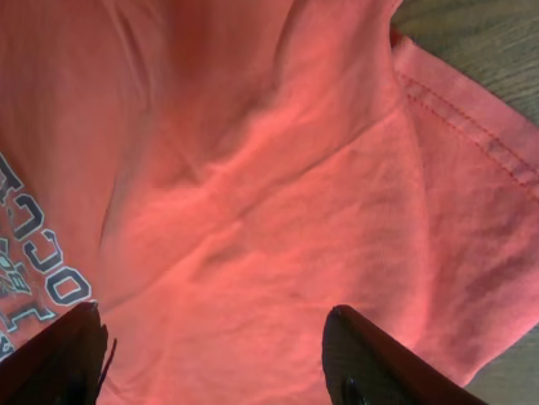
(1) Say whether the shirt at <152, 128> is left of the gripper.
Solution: Yes
